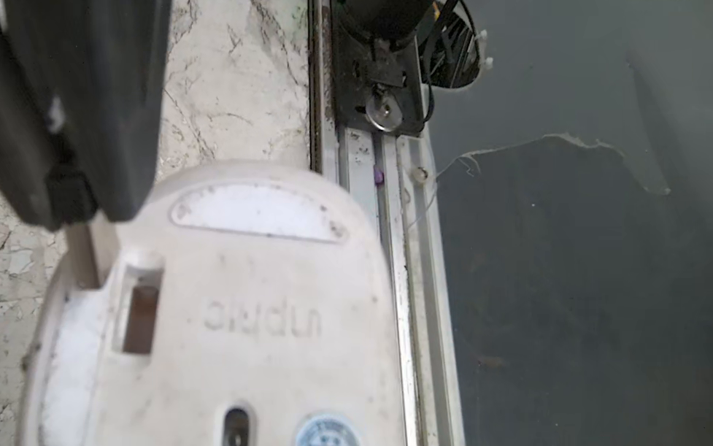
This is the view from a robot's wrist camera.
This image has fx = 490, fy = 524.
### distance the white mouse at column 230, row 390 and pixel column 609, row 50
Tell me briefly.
Around 0.590 m, point to point.

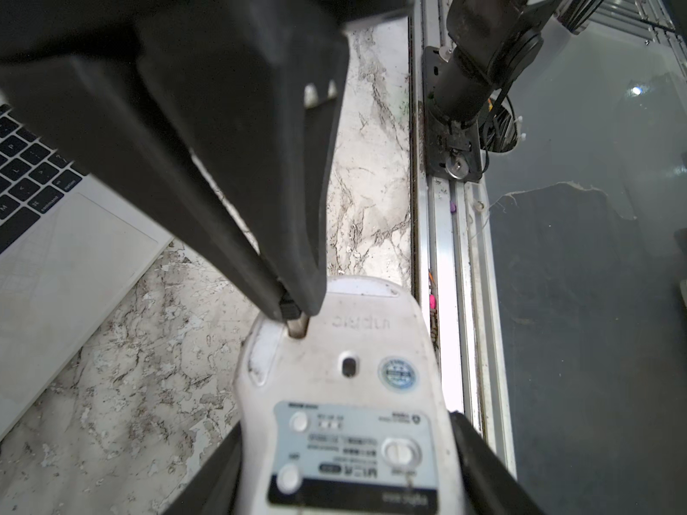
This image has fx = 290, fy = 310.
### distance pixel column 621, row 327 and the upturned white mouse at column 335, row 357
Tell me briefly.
Around 0.407 m, point to point.

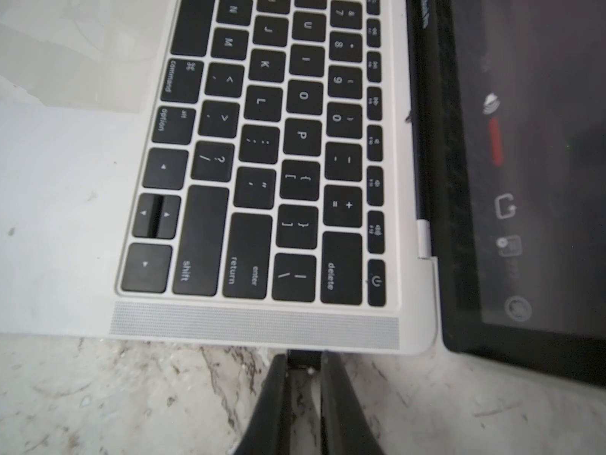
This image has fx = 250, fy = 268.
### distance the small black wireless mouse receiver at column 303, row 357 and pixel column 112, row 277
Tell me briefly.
Around 0.077 m, point to point.

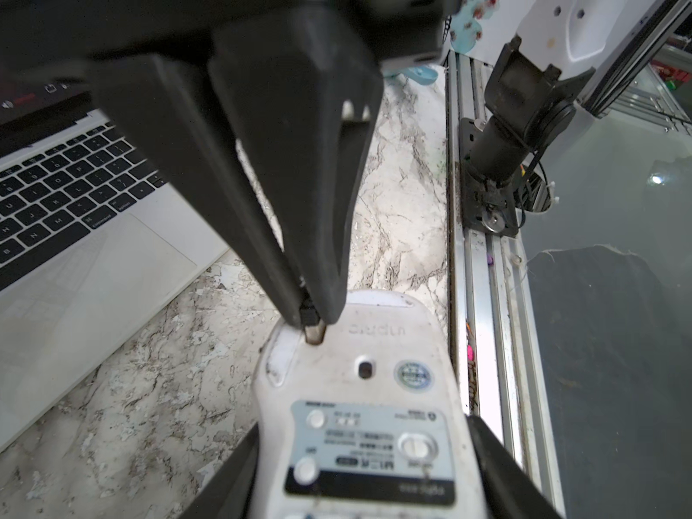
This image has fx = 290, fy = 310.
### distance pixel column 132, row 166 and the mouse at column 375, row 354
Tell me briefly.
Around 0.332 m, point to point.

